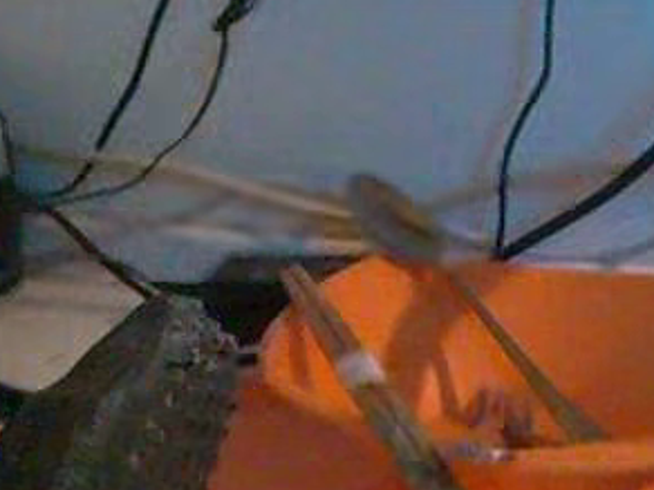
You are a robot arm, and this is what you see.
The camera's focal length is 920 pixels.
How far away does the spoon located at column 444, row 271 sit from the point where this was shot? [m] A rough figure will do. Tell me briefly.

0.40 m.

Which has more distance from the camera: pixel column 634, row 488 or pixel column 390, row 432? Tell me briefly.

Pixel column 634, row 488 is further.

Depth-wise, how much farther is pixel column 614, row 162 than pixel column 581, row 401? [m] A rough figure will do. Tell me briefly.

By about 0.09 m.

